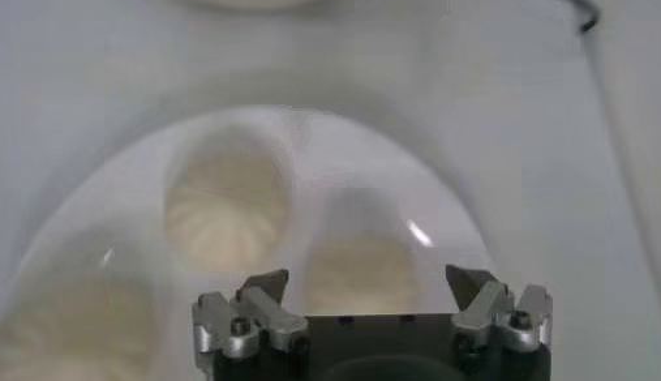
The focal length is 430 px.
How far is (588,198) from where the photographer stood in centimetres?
36.9

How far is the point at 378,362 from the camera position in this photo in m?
0.133

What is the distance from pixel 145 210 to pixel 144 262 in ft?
0.112

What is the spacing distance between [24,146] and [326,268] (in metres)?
0.225

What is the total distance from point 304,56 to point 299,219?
0.458 ft

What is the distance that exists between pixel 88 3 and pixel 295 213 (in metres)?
0.230

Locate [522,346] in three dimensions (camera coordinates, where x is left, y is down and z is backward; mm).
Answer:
(-65, 53, -142)

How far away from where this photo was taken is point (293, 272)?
1.007 ft

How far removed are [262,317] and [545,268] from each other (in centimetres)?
27.2

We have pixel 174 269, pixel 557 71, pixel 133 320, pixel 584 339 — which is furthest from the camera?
pixel 557 71

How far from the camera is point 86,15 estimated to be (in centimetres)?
33.8

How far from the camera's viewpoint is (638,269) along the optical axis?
14.15 inches

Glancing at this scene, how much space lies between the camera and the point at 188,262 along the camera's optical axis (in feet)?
0.946

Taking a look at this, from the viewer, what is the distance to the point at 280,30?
14.23 inches

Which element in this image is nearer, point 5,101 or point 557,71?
point 5,101

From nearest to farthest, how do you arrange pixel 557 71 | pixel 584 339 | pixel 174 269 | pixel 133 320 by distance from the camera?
pixel 133 320, pixel 174 269, pixel 584 339, pixel 557 71

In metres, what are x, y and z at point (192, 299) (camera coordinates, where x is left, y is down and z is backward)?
(0.091, 0.072, -0.291)

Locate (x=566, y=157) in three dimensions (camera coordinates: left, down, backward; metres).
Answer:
(-0.215, -0.030, -0.376)

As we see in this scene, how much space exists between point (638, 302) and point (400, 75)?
0.283 meters

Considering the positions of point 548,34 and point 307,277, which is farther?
point 548,34

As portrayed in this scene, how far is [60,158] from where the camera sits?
30.8 cm

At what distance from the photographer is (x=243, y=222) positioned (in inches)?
10.79

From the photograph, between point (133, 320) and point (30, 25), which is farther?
point (30, 25)
